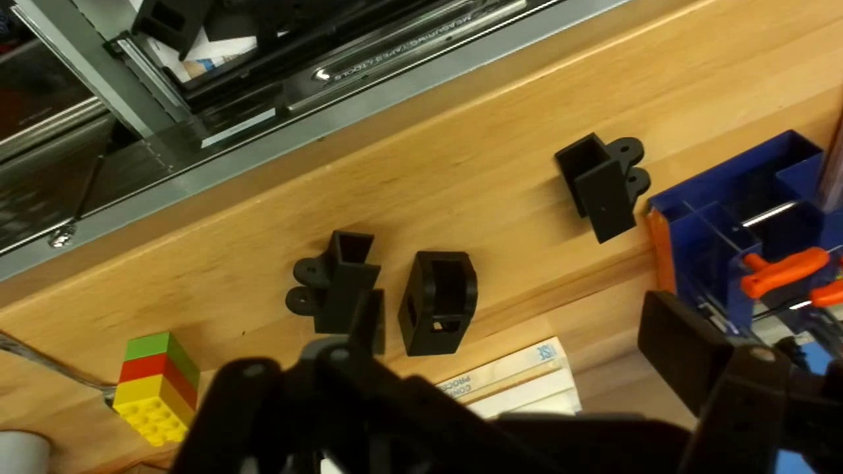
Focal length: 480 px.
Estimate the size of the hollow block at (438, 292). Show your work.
True span ≈ 9.1 cm
Edges: (438, 251), (438, 355)
Span in the image = 355 - 251 = 104 px
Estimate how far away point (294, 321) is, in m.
0.41
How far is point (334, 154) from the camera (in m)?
0.32
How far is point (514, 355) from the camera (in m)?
0.53
